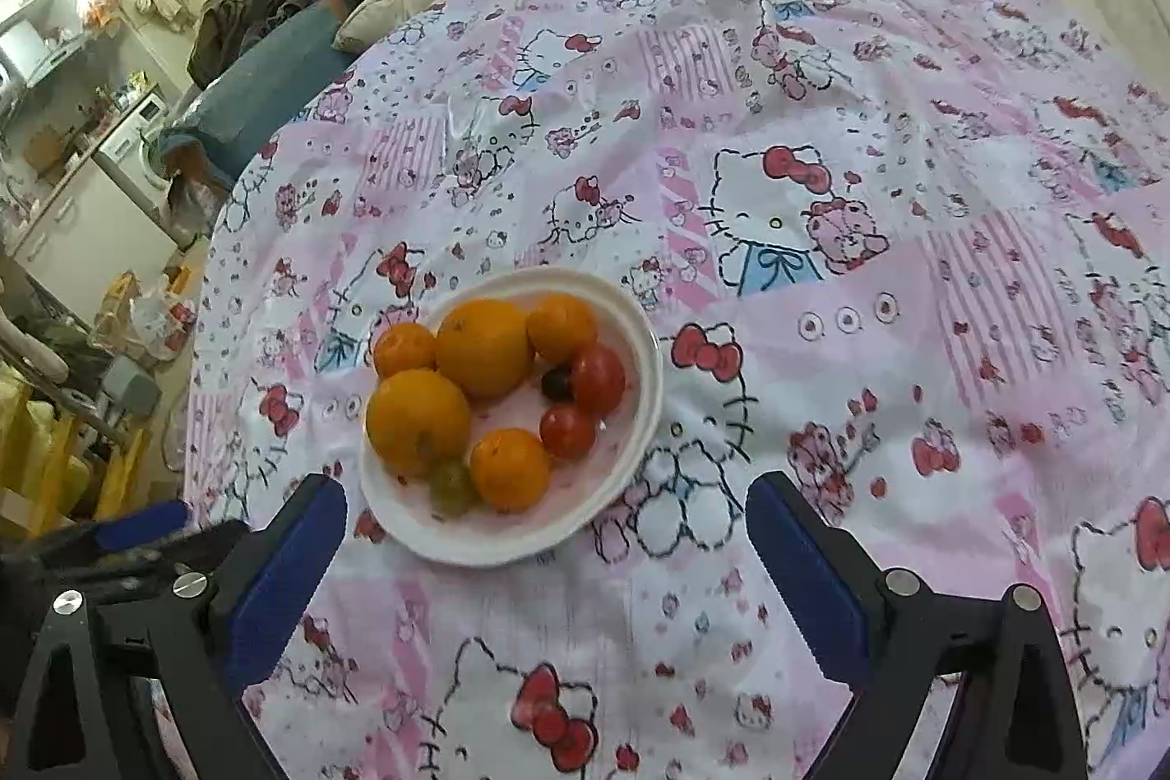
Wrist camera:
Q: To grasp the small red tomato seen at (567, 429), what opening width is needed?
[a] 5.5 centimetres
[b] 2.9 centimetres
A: [b] 2.9 centimetres
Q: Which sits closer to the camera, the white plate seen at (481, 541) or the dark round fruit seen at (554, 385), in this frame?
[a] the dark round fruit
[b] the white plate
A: [b] the white plate
